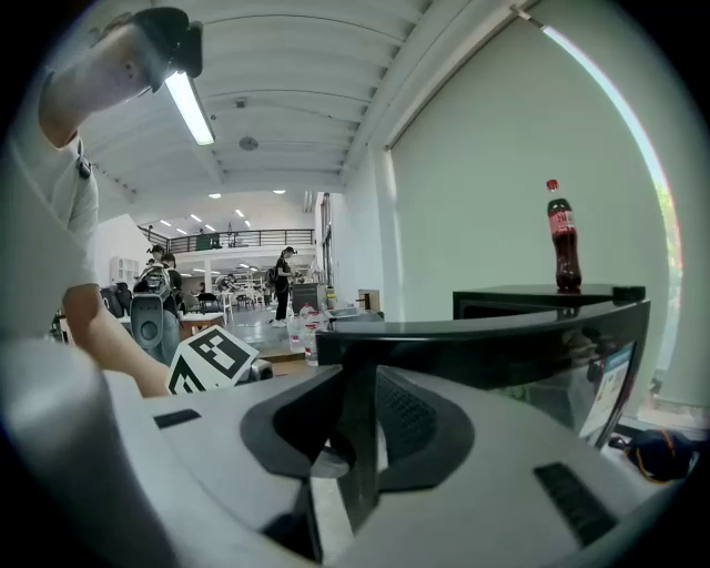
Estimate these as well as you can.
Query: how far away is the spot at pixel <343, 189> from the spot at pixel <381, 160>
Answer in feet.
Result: 3.7 feet or so.
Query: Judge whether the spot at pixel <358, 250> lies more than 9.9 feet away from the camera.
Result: No
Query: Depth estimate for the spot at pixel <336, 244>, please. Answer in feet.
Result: The depth is 10.8 feet.
